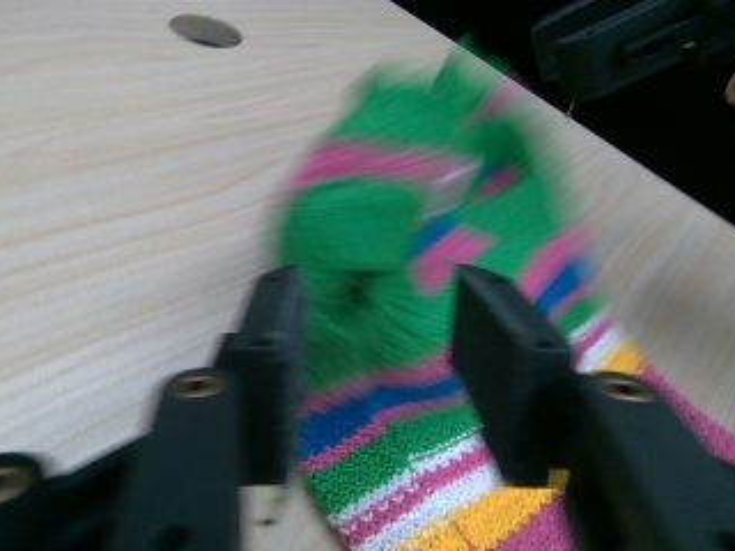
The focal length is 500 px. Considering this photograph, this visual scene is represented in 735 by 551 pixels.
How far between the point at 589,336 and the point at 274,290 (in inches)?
7.88

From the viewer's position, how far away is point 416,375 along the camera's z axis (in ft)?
0.607

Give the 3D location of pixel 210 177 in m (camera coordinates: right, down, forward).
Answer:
(-0.076, -0.047, 0.235)

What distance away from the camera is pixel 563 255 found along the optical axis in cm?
27.0

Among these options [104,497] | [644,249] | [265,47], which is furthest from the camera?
[265,47]

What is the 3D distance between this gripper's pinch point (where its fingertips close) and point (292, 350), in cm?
3.6

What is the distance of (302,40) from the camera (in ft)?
1.238

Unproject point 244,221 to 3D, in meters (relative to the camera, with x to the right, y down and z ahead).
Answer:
(-0.056, -0.024, 0.223)

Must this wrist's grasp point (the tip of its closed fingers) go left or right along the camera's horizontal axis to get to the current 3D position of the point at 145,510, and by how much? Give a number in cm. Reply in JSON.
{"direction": "left", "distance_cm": 2.4}

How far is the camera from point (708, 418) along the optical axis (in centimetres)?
23.6

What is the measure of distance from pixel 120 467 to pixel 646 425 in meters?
0.066

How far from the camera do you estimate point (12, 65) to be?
0.790 feet

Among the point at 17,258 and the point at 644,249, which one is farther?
the point at 644,249

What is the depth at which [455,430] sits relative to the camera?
17.8cm

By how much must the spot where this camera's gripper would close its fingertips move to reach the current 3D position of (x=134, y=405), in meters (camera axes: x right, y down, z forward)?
(-0.076, 0.034, 0.038)

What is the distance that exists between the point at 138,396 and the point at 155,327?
27mm

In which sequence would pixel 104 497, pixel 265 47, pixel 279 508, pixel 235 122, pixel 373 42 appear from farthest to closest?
pixel 373 42, pixel 265 47, pixel 235 122, pixel 279 508, pixel 104 497

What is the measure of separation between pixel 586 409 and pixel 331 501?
103mm

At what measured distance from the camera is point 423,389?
184 millimetres

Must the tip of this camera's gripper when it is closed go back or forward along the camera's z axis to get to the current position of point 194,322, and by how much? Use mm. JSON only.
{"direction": "forward", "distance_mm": 65}

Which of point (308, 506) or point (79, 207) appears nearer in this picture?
point (308, 506)

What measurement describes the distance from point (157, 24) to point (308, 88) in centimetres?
11.0

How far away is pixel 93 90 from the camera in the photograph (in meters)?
0.249

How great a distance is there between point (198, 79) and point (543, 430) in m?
0.285

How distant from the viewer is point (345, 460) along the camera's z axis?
157 millimetres

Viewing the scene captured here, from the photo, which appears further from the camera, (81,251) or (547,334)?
(81,251)

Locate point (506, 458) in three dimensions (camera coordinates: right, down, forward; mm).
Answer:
(22, 29, 80)
